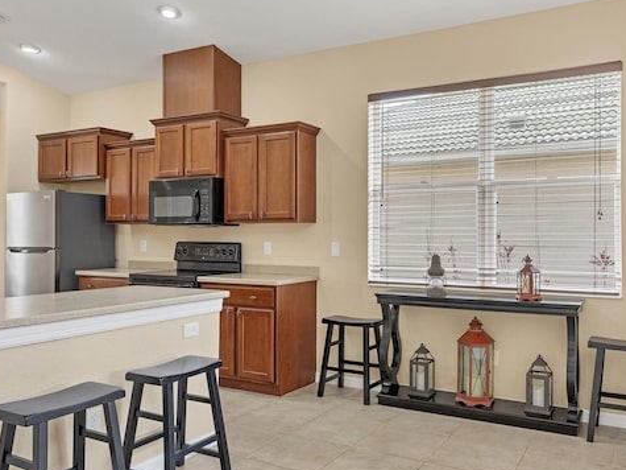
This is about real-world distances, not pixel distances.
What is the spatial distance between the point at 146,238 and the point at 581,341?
14.0ft

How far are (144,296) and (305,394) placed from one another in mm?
1943

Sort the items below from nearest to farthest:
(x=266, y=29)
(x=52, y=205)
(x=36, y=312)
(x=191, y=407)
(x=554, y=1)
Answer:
(x=36, y=312), (x=191, y=407), (x=554, y=1), (x=266, y=29), (x=52, y=205)

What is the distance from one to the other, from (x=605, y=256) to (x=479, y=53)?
174 centimetres

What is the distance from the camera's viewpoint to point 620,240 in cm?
371

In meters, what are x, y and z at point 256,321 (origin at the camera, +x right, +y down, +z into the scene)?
(-0.45, 0.69, 4.54)

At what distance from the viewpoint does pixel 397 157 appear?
4595mm

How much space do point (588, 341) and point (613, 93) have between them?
5.43ft

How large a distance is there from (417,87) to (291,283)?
1860 mm

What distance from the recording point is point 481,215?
4.21 metres

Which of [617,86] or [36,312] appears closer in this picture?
[36,312]

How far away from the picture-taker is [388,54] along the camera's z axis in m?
4.63

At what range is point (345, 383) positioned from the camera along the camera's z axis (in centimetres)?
474

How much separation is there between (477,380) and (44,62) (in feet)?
16.9

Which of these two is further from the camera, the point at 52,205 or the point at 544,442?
the point at 52,205

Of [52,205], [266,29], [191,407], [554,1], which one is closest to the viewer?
[191,407]

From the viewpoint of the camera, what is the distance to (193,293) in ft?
10.6

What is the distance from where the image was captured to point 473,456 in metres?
3.20

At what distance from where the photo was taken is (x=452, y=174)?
14.2ft

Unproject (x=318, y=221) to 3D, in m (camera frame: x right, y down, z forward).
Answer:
(0.05, -0.12, 4.96)

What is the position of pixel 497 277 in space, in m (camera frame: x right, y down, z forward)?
(1.37, 0.32, 4.15)

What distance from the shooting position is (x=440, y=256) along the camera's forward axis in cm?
438

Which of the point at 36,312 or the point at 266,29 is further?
the point at 266,29
